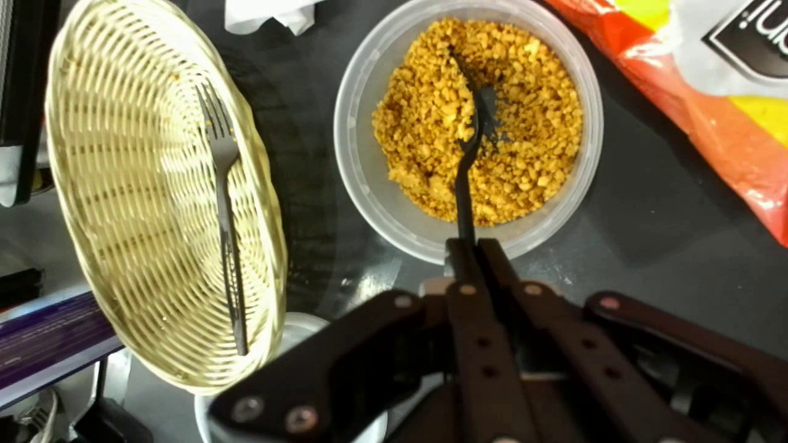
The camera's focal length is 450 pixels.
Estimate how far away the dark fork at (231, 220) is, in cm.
28.2
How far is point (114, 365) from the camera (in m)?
0.409
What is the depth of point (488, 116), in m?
0.209
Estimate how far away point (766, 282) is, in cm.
19.9
